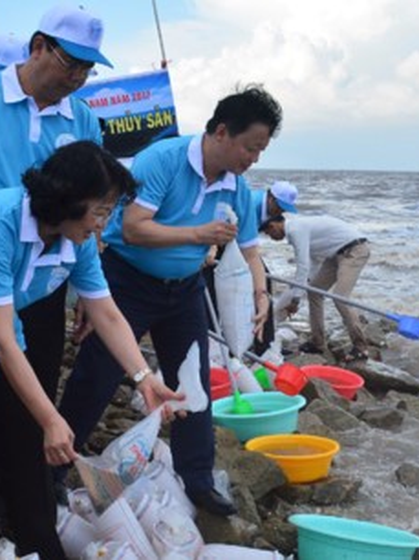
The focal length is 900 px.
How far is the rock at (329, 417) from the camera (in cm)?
586.5
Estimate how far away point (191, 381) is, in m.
3.43
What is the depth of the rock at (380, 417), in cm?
628.5
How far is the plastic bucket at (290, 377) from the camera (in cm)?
544.9
